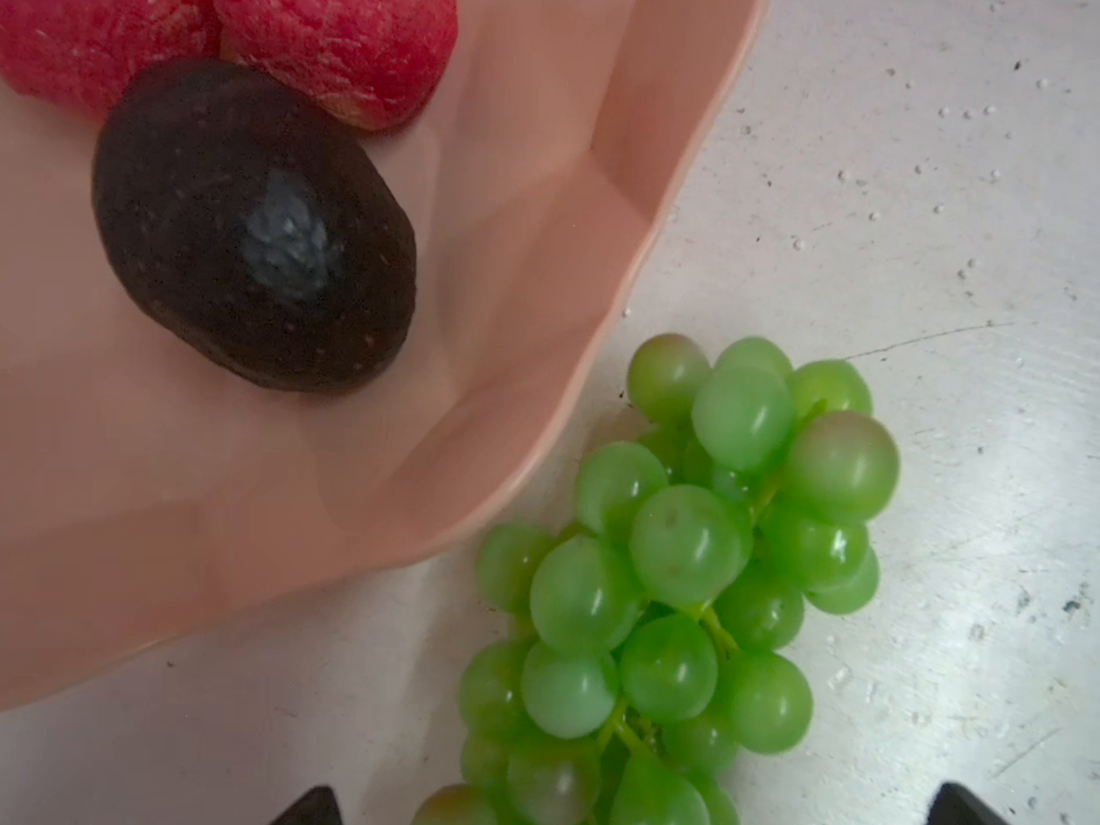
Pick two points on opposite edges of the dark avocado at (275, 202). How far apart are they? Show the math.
Actual size ≈ 5.4 cm
Edges: (180, 337), (334, 119)
Size in the image = √((334 - 180)² + (337 - 119)²) = 267 px
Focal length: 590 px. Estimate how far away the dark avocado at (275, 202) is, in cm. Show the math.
Depth = focal length · actual size / size in the image = 590 · 5.4 / 267 = 11.9 cm
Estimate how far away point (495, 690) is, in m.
0.119
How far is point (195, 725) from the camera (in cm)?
16.3
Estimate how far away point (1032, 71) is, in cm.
16.8
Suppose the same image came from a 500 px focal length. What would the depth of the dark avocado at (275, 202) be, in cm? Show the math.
Depth = focal length · actual size / size in the image = 500 · 5.4 / 267 = 10.1 cm
